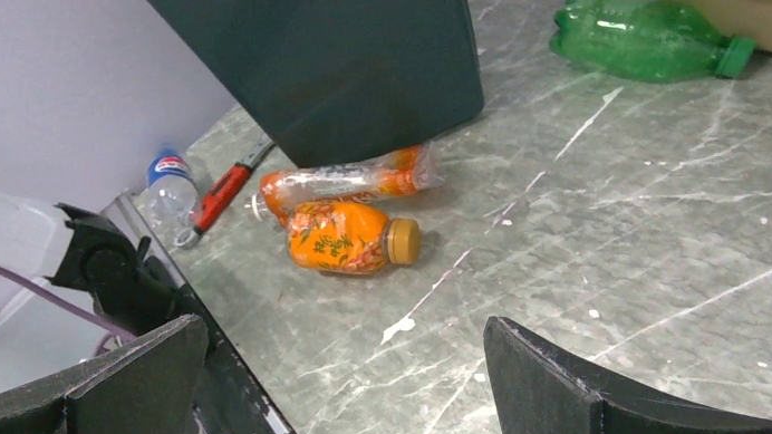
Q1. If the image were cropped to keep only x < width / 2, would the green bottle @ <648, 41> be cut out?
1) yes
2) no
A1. 1) yes

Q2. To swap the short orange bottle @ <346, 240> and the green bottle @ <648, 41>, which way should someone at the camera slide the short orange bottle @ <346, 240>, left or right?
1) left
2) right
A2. 2) right

